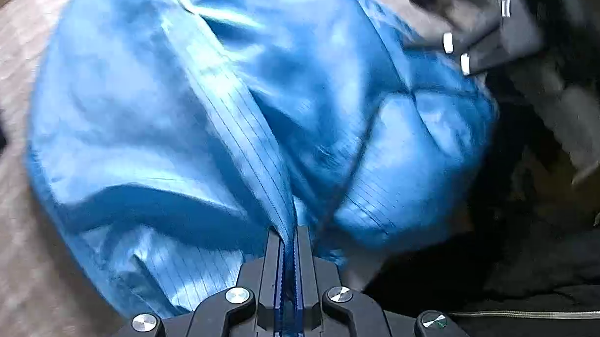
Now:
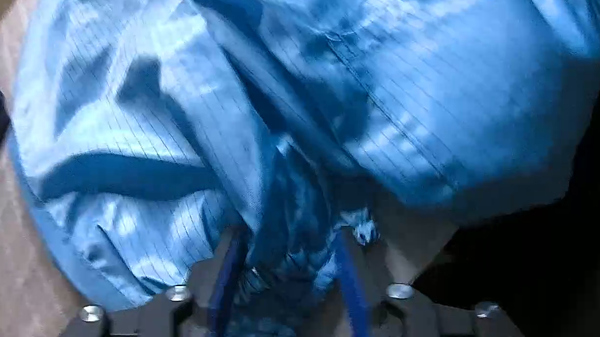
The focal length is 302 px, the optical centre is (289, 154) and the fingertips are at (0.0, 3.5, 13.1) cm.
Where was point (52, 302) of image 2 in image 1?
[62, 326]
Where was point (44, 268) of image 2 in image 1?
[56, 291]
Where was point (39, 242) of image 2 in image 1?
[51, 266]
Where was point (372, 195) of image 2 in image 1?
[340, 242]
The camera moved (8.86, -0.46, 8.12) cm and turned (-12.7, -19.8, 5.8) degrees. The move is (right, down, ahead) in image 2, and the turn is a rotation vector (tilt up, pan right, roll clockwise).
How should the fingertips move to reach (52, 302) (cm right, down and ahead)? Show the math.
Match in image 1: (62, 326)
Lens distortion: too large to triangulate
Depth by eye ≈ 16.8 cm
Right of the camera ≈ -19.7 cm
Down from the camera ≈ 12.3 cm
From the fingertips = (right, down, depth) − fingertips = (-19.7, 12.3, 16.8) − (0.0, 3.5, 13.1) = (-19.7, 8.8, 3.7) cm
Between the fingers? no
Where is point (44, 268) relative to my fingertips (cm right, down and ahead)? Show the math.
Match in image 1: (56, 291)
Lens distortion: too large to triangulate
Depth by eye ≈ 17.5 cm
Right of the camera ≈ -20.4 cm
Down from the camera ≈ 9.5 cm
From the fingertips = (right, down, depth) − fingertips = (-20.4, 9.5, 17.5) − (0.0, 3.5, 13.1) = (-20.4, 6.0, 4.4) cm
Between the fingers? no
